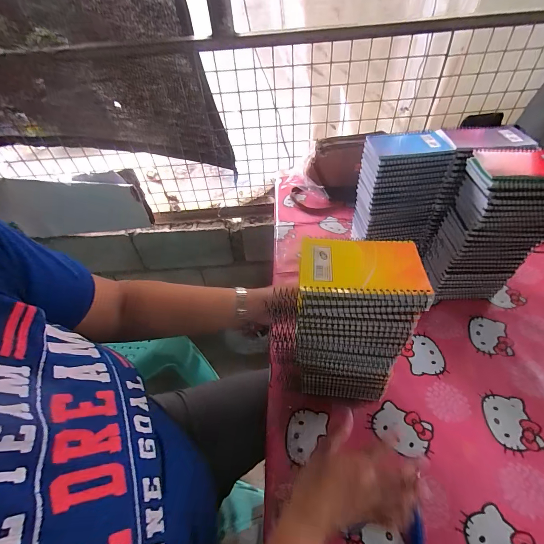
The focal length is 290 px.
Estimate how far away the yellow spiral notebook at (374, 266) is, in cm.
31.9
